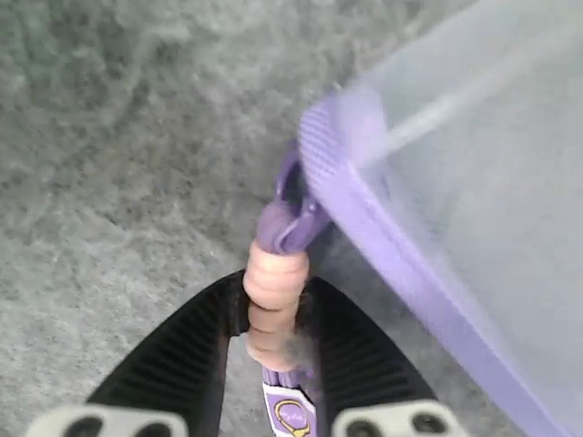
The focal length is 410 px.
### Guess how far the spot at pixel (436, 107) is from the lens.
9.5 cm

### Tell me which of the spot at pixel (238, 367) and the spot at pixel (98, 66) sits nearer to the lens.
the spot at pixel (98, 66)

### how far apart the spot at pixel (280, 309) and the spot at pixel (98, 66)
7.5 cm

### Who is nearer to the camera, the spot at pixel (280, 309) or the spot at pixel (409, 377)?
the spot at pixel (409, 377)

